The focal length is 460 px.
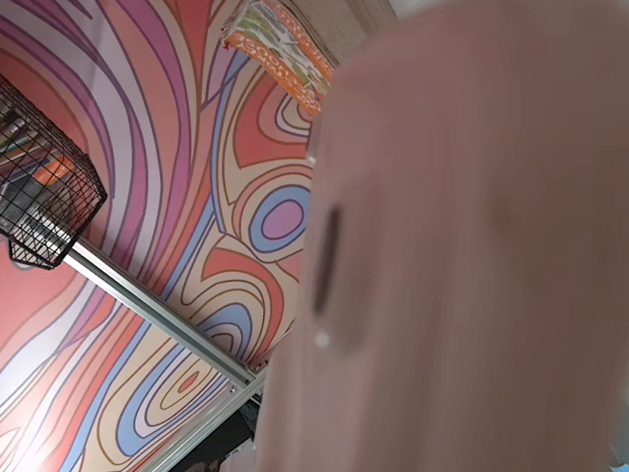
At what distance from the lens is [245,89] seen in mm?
611

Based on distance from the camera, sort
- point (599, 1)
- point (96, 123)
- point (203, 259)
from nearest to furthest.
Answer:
1. point (599, 1)
2. point (96, 123)
3. point (203, 259)

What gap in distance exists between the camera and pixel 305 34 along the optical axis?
33.0cm

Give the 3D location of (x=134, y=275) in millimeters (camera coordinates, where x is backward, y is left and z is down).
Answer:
(-660, 260, 55)

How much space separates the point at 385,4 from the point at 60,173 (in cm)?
33.2

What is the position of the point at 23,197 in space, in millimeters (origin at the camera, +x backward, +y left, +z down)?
(-433, 274, -33)

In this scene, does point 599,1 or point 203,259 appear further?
point 203,259

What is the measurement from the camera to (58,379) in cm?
67.6

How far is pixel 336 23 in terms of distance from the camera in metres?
0.328

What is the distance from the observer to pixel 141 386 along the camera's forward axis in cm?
75.7

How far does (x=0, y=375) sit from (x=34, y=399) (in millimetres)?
68

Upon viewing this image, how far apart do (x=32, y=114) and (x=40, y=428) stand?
507 millimetres

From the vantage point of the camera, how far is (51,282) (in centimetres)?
60.4

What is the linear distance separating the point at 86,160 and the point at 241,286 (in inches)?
13.32

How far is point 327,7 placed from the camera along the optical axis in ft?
1.061

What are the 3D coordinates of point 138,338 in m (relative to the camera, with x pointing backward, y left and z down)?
(-0.712, 0.276, 0.151)

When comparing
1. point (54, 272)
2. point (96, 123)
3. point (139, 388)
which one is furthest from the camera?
point (139, 388)

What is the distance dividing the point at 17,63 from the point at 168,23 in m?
0.161

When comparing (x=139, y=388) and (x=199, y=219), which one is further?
(x=139, y=388)

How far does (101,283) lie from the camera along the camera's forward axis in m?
0.607

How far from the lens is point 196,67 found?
1.877 ft

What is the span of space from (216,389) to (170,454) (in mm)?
151
